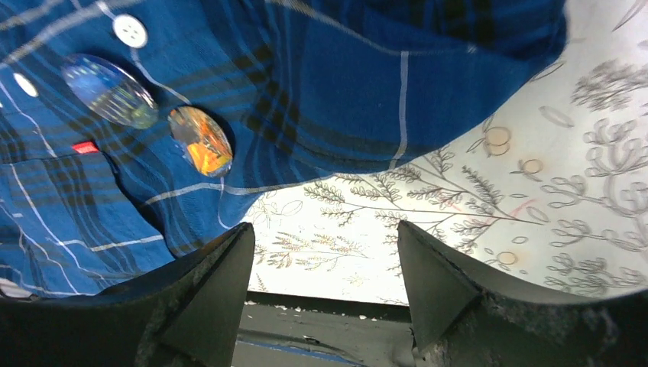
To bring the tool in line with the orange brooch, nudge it left.
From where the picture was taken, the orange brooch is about seven inches away.
